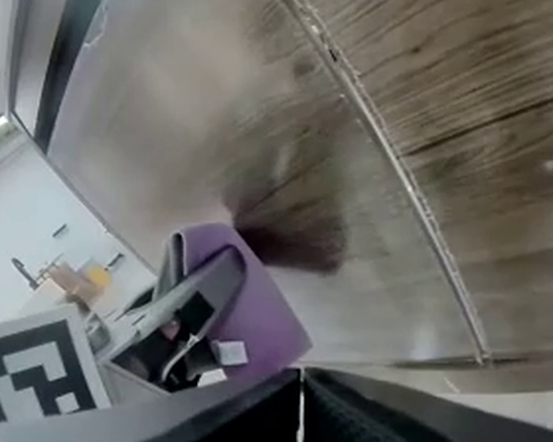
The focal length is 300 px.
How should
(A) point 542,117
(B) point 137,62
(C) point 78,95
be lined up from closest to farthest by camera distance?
1. (A) point 542,117
2. (B) point 137,62
3. (C) point 78,95

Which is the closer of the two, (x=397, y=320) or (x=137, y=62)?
(x=137, y=62)

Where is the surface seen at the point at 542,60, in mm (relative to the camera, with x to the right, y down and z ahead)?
(116, -73, 94)

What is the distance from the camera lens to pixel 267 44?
151 mm

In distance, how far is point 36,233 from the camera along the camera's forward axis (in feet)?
13.028

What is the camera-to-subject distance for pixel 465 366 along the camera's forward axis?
271 millimetres

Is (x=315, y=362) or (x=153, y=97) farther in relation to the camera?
(x=315, y=362)

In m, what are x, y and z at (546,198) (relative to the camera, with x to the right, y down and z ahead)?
(0.151, -0.013, 0.131)

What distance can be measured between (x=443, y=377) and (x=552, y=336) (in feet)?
0.492

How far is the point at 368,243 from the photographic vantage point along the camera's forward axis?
8.50 inches

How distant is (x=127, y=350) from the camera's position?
14.9 centimetres

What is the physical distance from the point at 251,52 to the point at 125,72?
0.114 meters

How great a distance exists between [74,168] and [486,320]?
18.74 inches

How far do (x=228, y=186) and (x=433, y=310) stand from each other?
0.206m

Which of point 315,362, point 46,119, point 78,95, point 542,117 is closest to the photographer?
point 542,117

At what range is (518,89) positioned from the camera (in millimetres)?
107

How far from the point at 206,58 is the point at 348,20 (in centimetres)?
9.1

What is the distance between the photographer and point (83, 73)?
22.4 cm

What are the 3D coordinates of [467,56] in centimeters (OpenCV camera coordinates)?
(8.6, -7.6, 11.1)

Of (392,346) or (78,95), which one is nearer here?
(78,95)

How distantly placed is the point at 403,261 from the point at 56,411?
23.2 cm

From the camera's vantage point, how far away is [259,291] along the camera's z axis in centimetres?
24.2

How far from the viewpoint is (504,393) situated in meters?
0.274
